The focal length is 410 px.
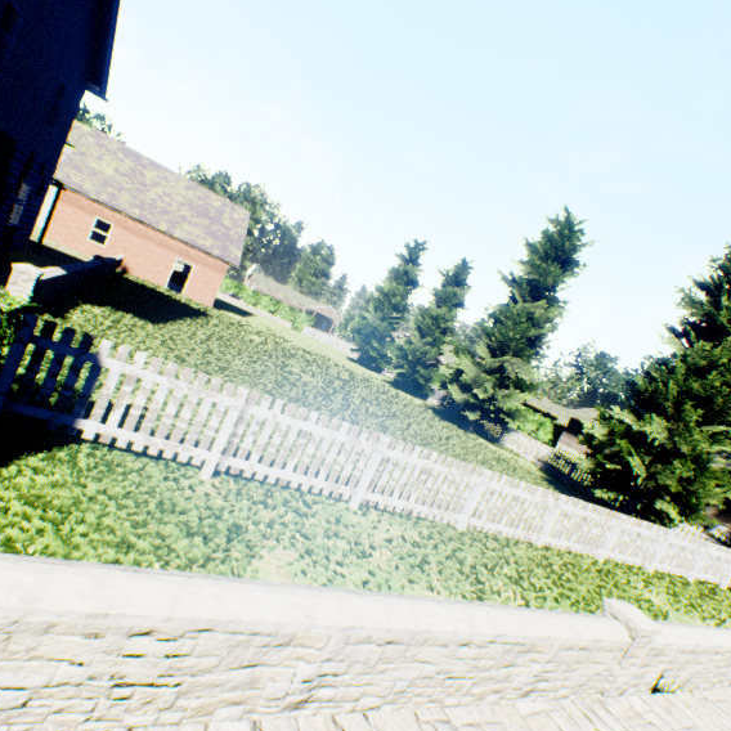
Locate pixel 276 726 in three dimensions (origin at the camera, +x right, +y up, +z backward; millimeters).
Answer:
(-596, -2391, -2689)

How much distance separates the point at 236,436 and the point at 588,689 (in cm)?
507

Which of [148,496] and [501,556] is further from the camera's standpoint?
[501,556]

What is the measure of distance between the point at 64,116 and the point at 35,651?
1862cm

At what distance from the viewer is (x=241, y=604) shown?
2454 millimetres

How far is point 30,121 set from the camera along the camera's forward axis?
470 inches

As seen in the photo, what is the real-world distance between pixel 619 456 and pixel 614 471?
0.77m

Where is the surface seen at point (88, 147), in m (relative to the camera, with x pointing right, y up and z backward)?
(-17.94, 14.05, -26.10)

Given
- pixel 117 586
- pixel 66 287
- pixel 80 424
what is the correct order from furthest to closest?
pixel 66 287 > pixel 80 424 > pixel 117 586

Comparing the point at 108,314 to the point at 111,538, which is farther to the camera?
the point at 108,314

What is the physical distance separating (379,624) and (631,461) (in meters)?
15.1

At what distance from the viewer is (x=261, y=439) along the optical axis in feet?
19.2

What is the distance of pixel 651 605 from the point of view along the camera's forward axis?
8720 millimetres

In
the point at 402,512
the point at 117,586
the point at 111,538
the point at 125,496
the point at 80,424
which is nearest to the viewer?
the point at 117,586

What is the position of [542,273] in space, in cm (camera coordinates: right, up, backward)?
(972, 505, -2311)

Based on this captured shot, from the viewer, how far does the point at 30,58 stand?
10523mm

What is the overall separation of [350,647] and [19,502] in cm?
313

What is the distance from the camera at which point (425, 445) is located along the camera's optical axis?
1432 cm

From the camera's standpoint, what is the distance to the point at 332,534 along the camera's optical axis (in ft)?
18.3

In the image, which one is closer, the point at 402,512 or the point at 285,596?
the point at 285,596

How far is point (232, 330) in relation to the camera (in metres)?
20.8

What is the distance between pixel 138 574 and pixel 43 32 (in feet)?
48.9

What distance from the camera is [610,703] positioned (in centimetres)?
468
